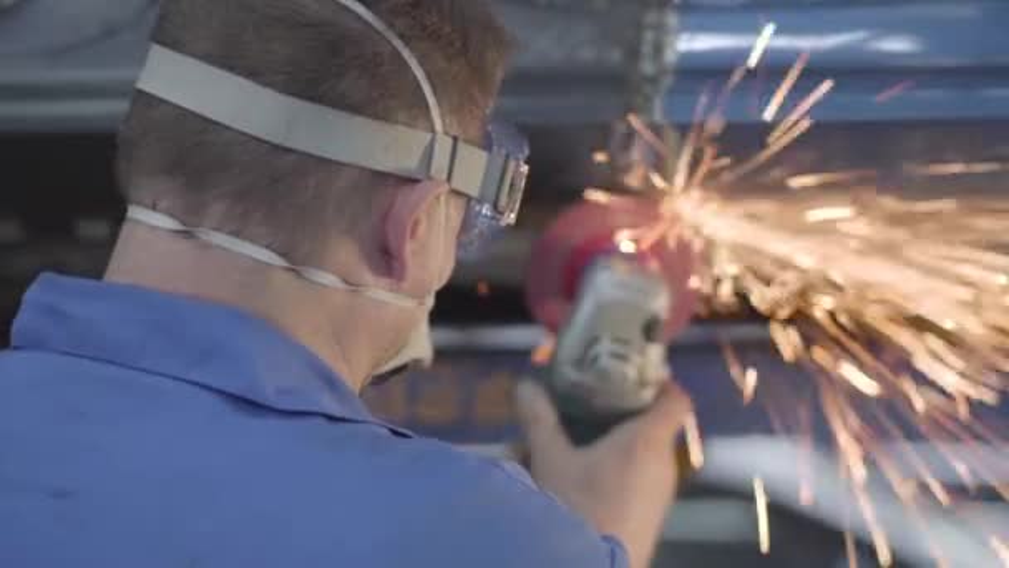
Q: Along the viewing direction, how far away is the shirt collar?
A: 1.091 m
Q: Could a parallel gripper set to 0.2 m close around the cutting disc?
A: Yes
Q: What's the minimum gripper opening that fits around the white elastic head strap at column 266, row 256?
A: 0.007 m
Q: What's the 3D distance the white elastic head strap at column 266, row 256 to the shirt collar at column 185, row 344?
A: 0.070 m
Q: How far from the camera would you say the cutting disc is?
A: 1.785 m
